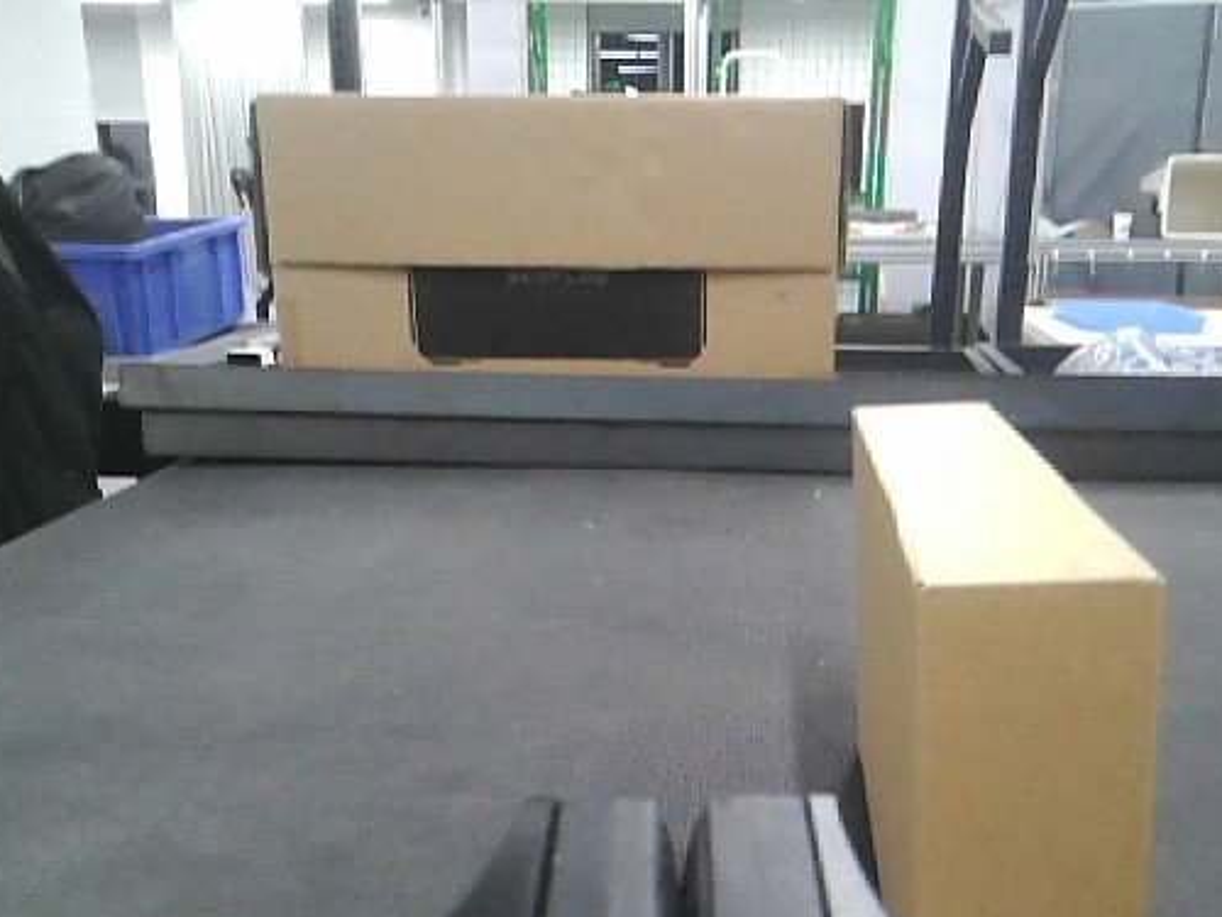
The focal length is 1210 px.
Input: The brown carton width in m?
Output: Approx. 0.21 meters
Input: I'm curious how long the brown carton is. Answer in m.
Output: Approx. 0.46 meters
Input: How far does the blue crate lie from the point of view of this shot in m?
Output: Approx. 1.61 meters
